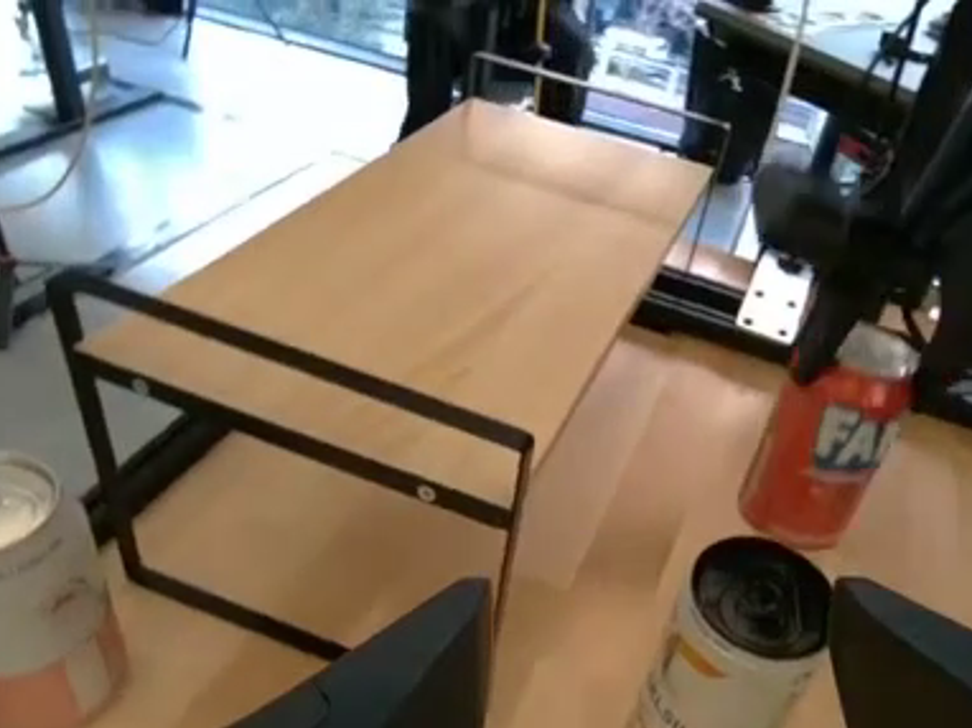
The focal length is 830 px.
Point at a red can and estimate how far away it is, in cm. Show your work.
Position in the image: (833, 423)
Edge pixels: (774, 406), (881, 460)
Size in pixels = √((881 − 774)² + (460 − 406)²) = 120 px
Real size ≈ 6.3 cm
Distance = focal length × real size / size in pixels = 830 × 6.3 / 120 = 43.6 cm
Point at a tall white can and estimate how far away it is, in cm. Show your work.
Position in the image: (741, 647)
Edge pixels: (652, 667), (779, 727)
Size in pixels = √((779 − 652)² + (727 − 667)²) = 140 px
Real size ≈ 5.0 cm
Distance = focal length × real size / size in pixels = 830 × 5.0 / 140 = 29.6 cm
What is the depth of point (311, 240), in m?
0.431
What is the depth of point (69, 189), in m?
2.343
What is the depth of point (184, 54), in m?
3.236
